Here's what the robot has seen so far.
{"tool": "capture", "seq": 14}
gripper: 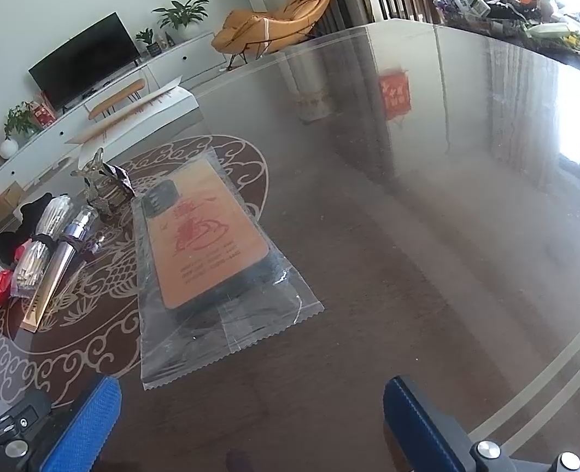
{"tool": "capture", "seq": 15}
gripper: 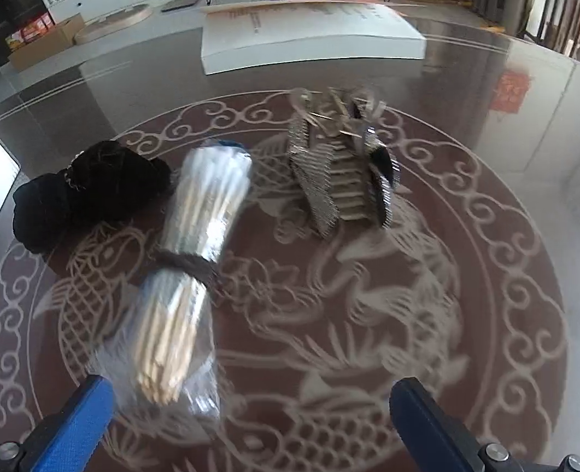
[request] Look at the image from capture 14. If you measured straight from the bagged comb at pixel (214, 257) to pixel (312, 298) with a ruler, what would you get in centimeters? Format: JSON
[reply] {"answer_cm": 6.8}
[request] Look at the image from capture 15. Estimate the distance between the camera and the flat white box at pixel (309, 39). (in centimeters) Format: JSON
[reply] {"answer_cm": 26.2}
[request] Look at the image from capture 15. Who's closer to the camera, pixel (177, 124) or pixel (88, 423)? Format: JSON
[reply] {"answer": "pixel (88, 423)"}
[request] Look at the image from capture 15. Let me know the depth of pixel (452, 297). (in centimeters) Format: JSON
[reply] {"answer_cm": 15.1}
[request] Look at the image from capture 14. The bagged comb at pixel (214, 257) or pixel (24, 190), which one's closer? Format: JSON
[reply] {"answer": "bagged comb at pixel (214, 257)"}
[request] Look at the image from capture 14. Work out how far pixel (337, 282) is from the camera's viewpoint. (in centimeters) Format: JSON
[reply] {"answer_cm": 17.9}
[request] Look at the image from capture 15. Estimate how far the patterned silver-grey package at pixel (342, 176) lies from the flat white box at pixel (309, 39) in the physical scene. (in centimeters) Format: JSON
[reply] {"answer_cm": 17.2}
